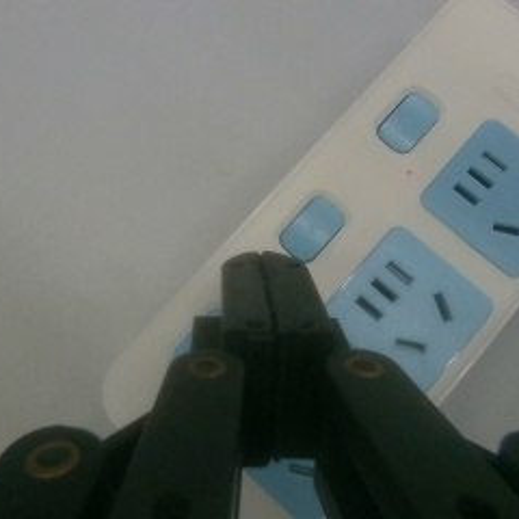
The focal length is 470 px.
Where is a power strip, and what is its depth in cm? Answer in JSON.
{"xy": [433, 206], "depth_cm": 13.0}
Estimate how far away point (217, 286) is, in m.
0.129
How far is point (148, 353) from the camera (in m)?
0.126
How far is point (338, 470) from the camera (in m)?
0.068
